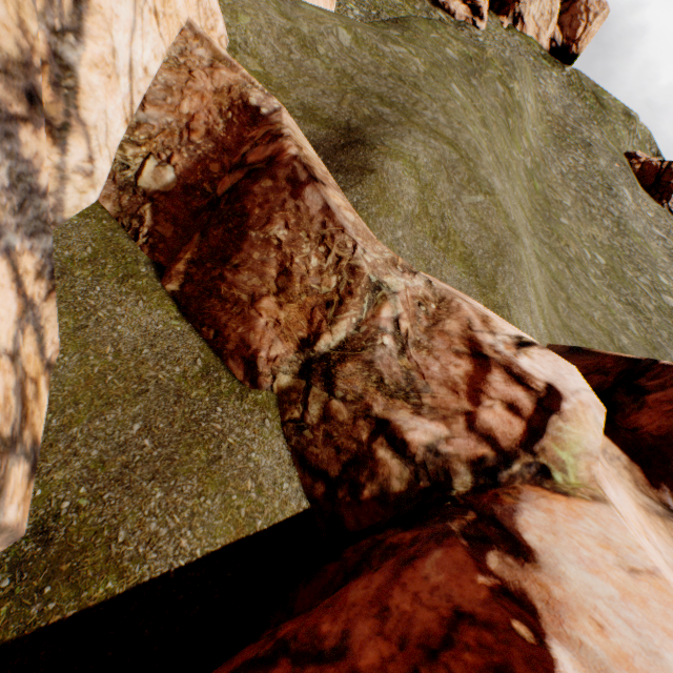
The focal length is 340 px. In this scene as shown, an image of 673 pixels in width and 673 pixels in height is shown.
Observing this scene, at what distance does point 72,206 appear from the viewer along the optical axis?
6.21 meters

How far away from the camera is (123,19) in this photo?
641cm

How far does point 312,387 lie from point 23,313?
3787 millimetres

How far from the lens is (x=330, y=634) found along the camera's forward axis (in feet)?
9.38

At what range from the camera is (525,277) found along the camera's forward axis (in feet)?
36.3

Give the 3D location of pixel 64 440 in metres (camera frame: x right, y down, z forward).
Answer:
(-3.49, 1.33, 4.32)

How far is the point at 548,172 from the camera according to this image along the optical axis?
1064 inches

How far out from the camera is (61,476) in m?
4.07

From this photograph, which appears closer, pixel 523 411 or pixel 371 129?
pixel 523 411

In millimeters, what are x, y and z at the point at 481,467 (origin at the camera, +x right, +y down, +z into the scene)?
(2026, 1834, 4715)

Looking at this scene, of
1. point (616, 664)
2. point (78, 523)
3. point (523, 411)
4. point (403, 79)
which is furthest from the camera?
point (403, 79)

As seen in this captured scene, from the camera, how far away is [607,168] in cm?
3622

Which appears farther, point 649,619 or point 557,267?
point 557,267

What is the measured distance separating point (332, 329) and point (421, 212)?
18.0 ft

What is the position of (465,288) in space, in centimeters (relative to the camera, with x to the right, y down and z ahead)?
(348, -129, 908)

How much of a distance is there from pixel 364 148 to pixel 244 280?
6.31 m

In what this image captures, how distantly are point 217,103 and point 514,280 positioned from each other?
9495 mm

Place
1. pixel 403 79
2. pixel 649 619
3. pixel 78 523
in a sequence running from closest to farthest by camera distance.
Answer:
pixel 649 619, pixel 78 523, pixel 403 79

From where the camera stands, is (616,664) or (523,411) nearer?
(616,664)

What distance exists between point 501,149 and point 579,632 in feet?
74.7

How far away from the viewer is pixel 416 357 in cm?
574

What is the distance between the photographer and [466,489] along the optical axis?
4.41 metres

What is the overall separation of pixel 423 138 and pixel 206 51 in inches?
267
